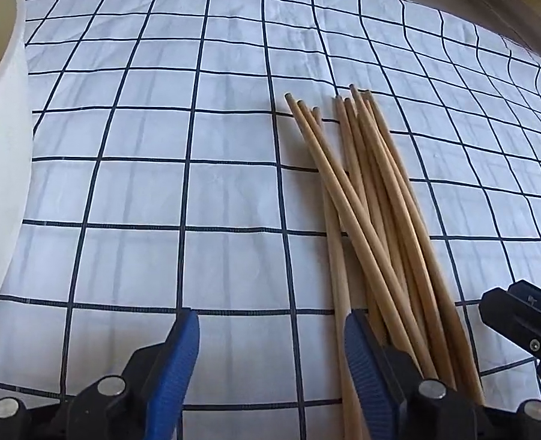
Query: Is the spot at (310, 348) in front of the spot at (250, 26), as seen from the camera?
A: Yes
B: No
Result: A
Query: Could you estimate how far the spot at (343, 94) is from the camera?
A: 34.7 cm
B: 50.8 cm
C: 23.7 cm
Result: C
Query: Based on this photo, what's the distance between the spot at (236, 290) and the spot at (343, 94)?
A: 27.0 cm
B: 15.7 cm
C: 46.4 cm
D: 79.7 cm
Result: B
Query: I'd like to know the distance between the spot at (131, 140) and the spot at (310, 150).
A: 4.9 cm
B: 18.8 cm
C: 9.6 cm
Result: C
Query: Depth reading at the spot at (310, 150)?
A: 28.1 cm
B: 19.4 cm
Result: B
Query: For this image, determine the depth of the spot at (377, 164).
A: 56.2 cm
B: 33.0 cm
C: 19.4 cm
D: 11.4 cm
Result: C
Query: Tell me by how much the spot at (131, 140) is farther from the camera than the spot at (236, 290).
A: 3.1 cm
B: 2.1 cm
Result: A
